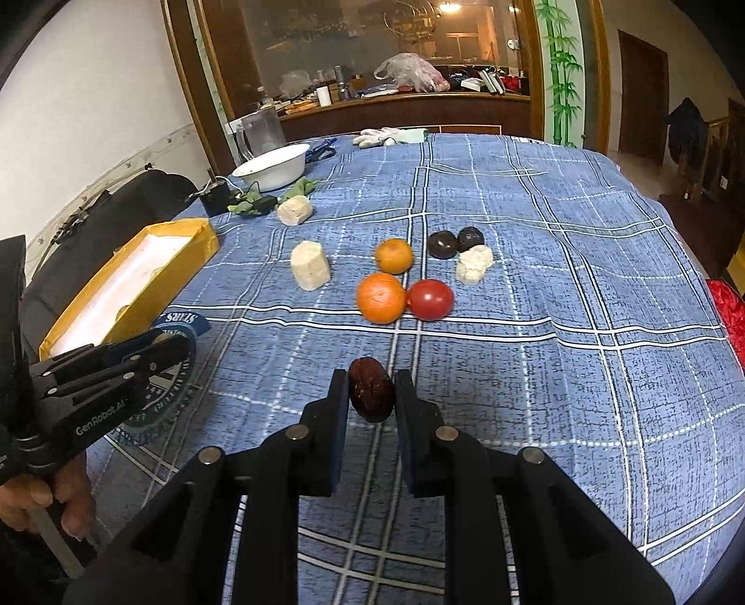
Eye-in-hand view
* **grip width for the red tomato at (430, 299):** 3.2 cm
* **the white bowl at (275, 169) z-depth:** 41.8 cm
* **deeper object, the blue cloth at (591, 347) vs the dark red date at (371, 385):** the blue cloth
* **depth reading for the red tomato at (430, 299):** 18.7 cm
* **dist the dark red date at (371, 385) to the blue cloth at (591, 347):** 16.0 cm
